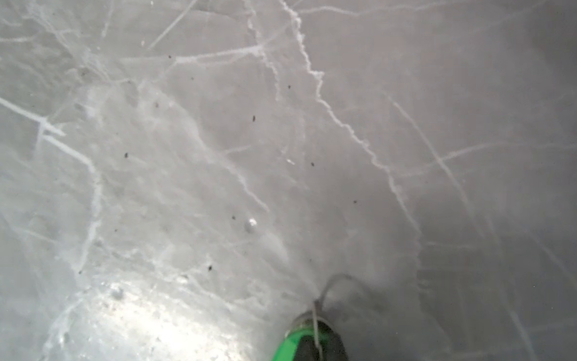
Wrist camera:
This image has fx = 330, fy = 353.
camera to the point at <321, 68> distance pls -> Looks like 10.3 cm.
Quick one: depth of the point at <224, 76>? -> That's 10.8 cm.
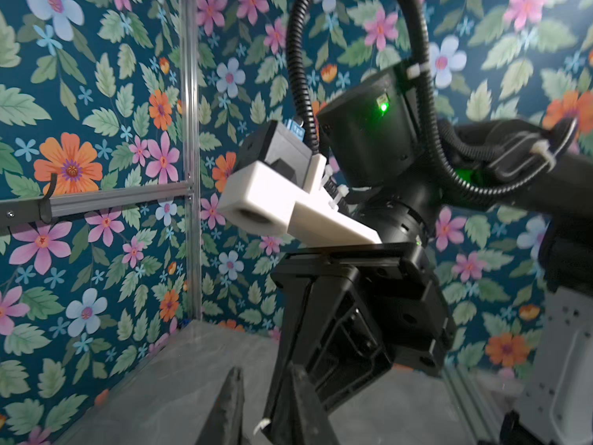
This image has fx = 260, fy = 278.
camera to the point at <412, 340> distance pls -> Looks like 15.6 cm.
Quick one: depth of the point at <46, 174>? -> That's 38.9 cm.
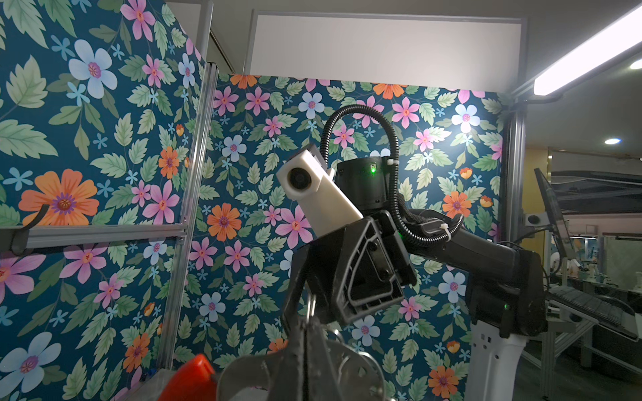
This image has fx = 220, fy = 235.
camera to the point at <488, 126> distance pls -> Looks like 72.8 cm.
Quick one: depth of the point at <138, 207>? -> That's 57.3 cm.
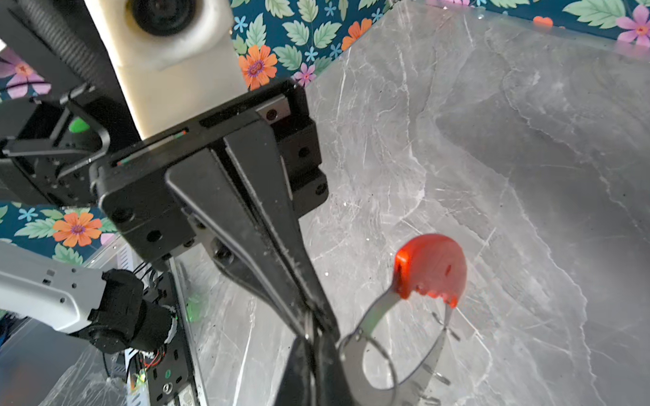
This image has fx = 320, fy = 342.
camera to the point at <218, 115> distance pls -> Looks like 14.1 cm.
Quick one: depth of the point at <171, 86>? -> That's 12.2 cm.
